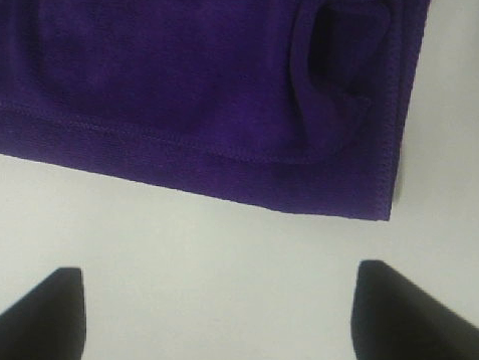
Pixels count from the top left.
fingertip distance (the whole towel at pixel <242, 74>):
11.9 centimetres.
